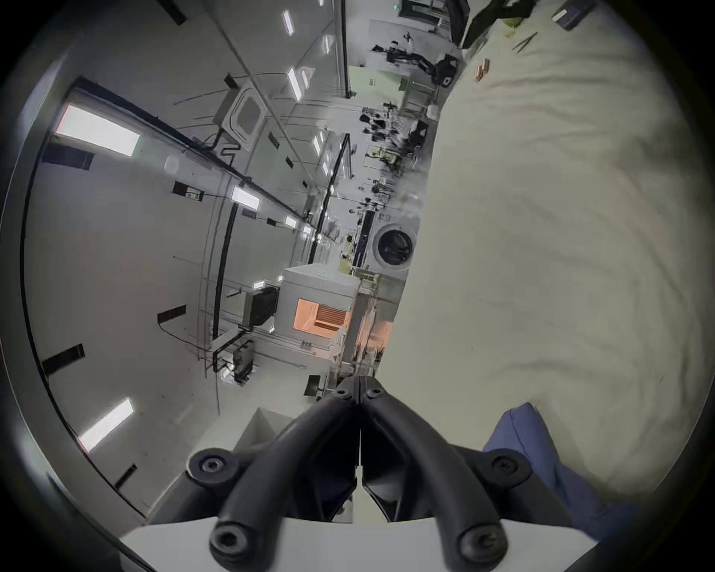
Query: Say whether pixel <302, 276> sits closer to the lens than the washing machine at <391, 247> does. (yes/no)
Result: no
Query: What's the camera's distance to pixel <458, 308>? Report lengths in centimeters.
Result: 45.2
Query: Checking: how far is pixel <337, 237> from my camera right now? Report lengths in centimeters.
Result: 884.3
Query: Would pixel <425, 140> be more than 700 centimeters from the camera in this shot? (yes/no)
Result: no
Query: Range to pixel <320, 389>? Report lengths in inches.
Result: 222.4
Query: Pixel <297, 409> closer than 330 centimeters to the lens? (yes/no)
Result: no
